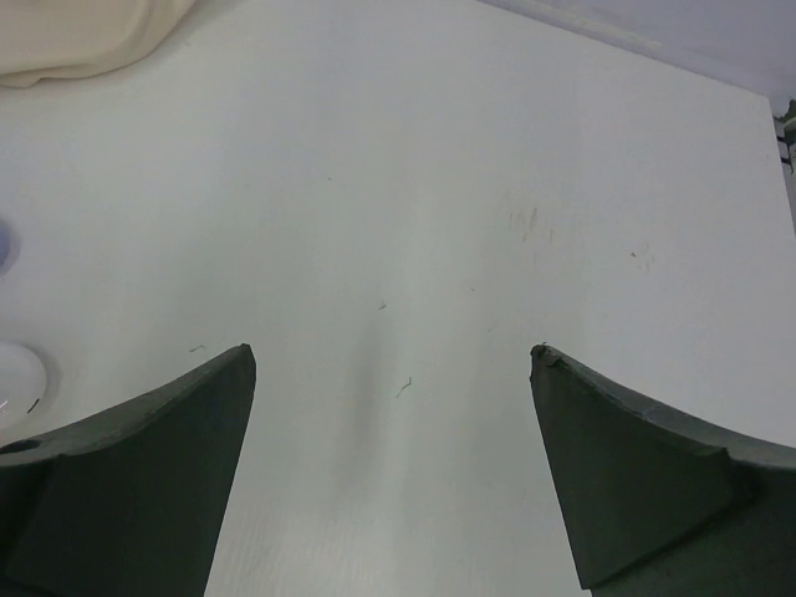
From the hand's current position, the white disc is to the left.
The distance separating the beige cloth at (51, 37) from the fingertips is 347 mm.
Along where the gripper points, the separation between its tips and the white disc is 53 mm.
